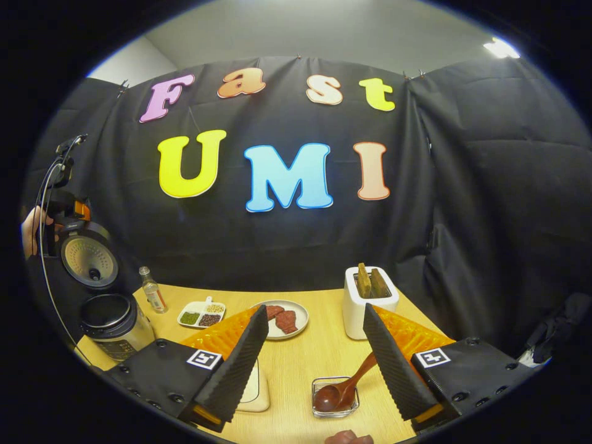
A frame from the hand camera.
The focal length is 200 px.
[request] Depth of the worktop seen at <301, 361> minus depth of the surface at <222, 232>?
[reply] -42.1 centimeters.
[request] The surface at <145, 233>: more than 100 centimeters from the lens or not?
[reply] No.
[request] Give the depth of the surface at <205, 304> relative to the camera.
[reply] 60.1 centimeters.
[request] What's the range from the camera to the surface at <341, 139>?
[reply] 81.5 centimeters.
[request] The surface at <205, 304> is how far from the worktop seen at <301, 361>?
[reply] 41.3 centimeters.
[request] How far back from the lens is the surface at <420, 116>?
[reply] 79.7 centimeters.
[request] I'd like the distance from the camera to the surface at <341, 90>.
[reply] 78.6 centimeters.
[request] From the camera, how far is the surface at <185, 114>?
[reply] 69.0 centimeters.
